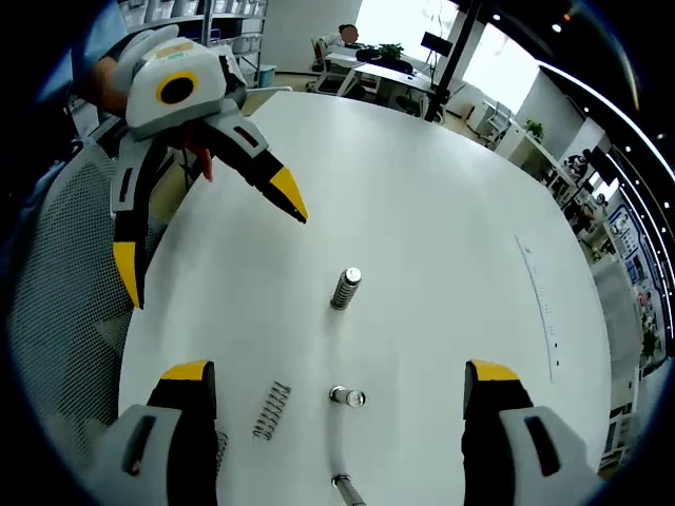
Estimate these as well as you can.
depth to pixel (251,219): 0.237 m
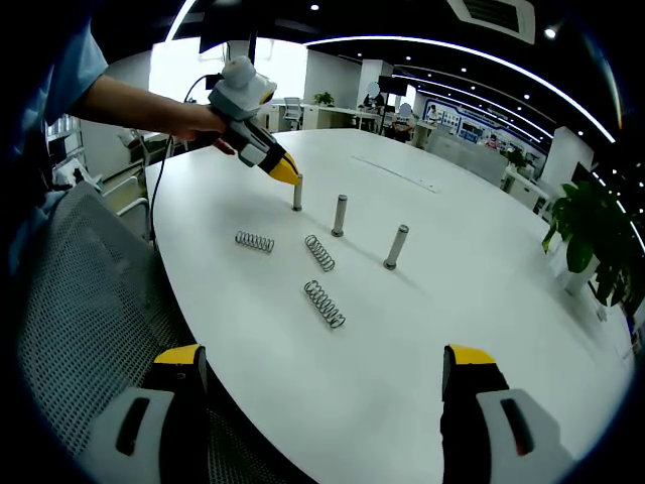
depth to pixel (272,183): 0.406 m
